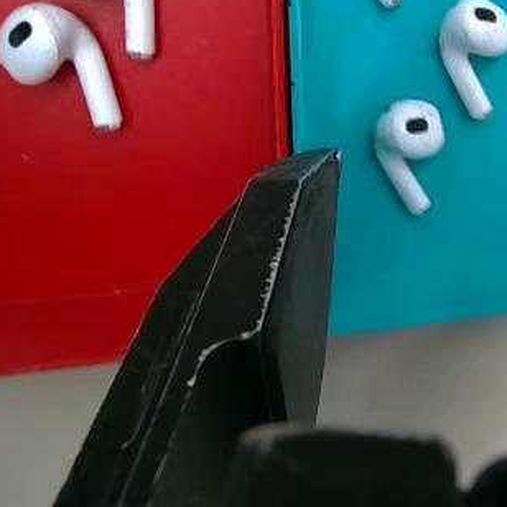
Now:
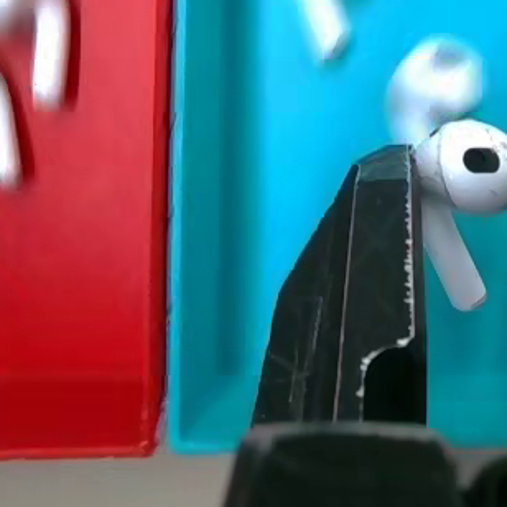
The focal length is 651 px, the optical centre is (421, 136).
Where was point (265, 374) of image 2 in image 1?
on the gripper
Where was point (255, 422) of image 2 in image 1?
on the gripper
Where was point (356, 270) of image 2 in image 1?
on the gripper
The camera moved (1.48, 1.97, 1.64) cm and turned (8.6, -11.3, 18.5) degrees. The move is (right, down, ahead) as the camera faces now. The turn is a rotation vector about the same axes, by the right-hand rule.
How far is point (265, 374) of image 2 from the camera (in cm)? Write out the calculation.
Match in image 1: it moves with the camera, so can't triangulate
Depth by eye ≈ 5.9 cm
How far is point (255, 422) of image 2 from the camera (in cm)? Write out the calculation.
Match in image 1: it moves with the camera, so can't triangulate
Depth by eye ≈ 5.6 cm
